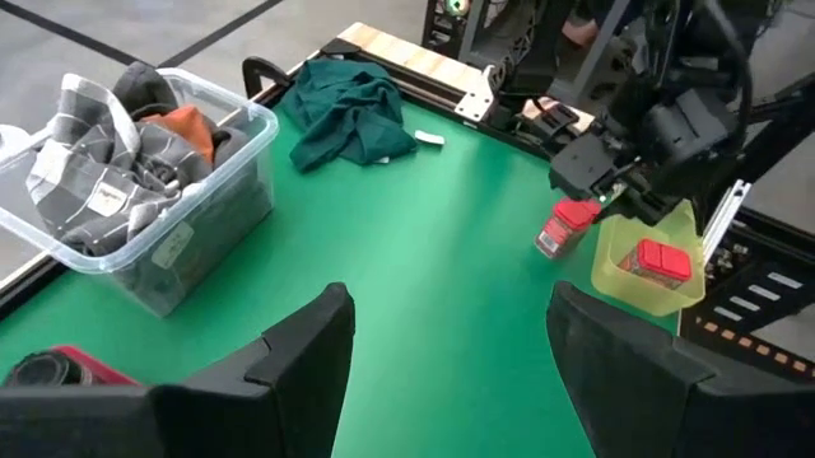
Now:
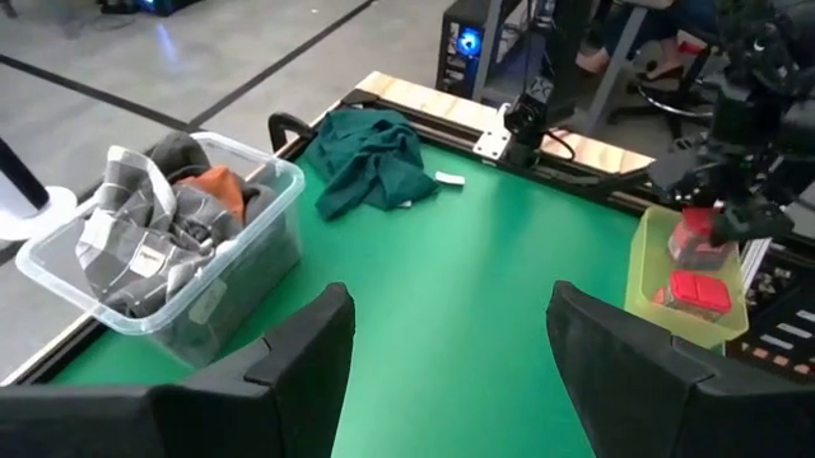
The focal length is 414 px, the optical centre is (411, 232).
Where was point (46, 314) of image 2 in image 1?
out of view
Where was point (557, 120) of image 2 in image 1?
[539, 87]
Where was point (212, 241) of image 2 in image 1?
[178, 182]
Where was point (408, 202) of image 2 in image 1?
[385, 159]
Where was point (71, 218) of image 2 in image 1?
[21, 149]
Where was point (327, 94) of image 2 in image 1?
[308, 46]
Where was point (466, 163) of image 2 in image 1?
[447, 123]
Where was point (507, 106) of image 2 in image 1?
[491, 68]
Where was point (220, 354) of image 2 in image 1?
[187, 301]
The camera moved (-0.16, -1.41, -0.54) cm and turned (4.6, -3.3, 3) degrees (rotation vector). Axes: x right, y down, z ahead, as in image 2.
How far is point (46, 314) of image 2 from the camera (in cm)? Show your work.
In image 1: out of view, so can't triangulate
Depth by eye ≈ 146.1 cm
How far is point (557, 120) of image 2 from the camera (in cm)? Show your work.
In image 1: (539, 87)
Lens distortion: small
Corrected for the turn = (539, 87) rotated by (-4.6, 3.3, -3) degrees = (555, 114)
Parallax in y = 114 − 120 = -6 px, too small to triangulate
Depth by eye ≈ 66.5 cm
